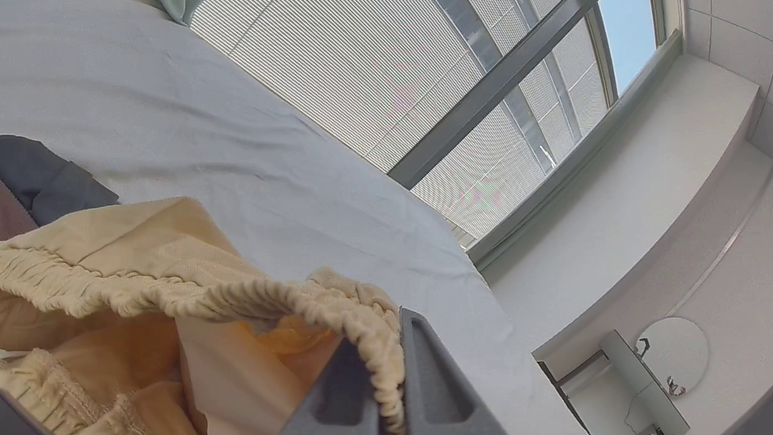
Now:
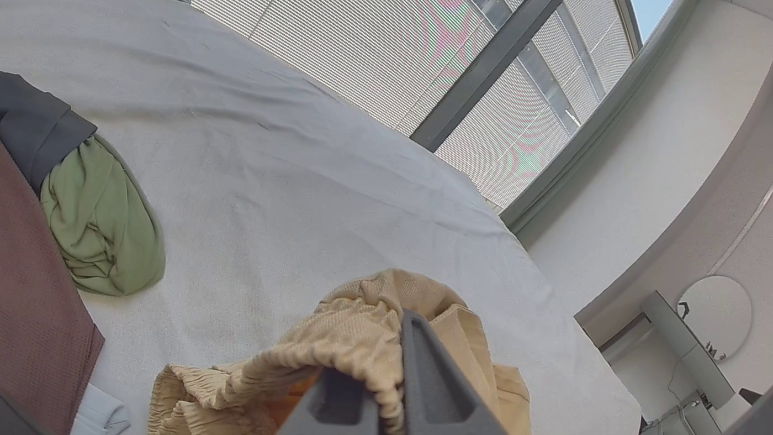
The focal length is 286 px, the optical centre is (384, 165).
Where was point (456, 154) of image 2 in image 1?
[429, 189]
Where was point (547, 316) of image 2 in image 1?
[506, 356]
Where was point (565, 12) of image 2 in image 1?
[551, 60]
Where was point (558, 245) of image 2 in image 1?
[523, 281]
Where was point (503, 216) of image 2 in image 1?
[471, 253]
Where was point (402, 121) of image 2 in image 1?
[380, 156]
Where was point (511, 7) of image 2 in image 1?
[500, 49]
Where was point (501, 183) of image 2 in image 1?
[473, 219]
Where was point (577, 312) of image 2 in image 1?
[535, 349]
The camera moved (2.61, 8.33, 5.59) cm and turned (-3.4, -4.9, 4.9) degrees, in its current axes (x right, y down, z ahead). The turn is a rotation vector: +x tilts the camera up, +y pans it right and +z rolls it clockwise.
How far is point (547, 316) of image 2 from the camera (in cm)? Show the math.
Match in image 1: (506, 356)
Lens distortion: too large to triangulate
Depth by eye: about 71.8 cm
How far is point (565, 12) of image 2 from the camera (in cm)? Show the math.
Match in image 1: (551, 60)
Lens distortion: too large to triangulate
Depth by eye: about 133.1 cm
